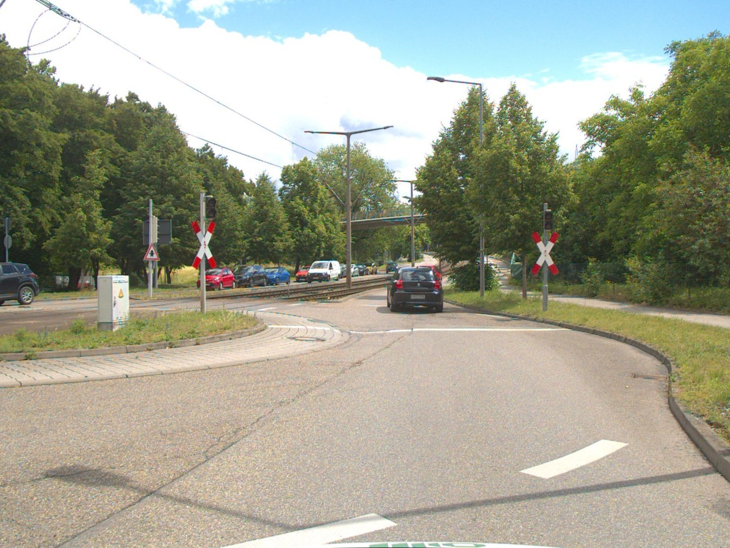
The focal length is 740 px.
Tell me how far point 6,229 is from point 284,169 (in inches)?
1614

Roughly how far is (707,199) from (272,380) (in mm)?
16822

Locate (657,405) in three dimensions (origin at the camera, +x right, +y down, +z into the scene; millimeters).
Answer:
(3383, 1447, 8428)

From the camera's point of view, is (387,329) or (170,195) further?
(170,195)

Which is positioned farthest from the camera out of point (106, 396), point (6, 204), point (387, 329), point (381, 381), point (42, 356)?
point (6, 204)

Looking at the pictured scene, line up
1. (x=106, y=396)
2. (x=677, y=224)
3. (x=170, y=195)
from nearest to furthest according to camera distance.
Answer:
1. (x=106, y=396)
2. (x=677, y=224)
3. (x=170, y=195)

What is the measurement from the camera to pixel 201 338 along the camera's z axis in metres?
13.7

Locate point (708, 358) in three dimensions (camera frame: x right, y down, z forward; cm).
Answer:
(524, 123, 1109)

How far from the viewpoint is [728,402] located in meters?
7.60

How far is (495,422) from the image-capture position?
7439 mm

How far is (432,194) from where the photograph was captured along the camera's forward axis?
35128 millimetres

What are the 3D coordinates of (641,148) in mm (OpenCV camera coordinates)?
(11728, -5060, 30864)

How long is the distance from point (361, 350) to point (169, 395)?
17.2ft

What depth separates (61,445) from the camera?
249 inches

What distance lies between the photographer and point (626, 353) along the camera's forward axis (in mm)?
13595

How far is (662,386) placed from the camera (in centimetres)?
981

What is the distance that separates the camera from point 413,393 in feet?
29.6

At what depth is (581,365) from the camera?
11.8 m

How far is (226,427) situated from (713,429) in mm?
4541

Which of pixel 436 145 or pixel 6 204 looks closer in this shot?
pixel 436 145

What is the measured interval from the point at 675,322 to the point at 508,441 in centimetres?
1146

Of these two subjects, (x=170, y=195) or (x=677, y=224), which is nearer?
(x=677, y=224)

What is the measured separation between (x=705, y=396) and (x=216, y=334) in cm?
900
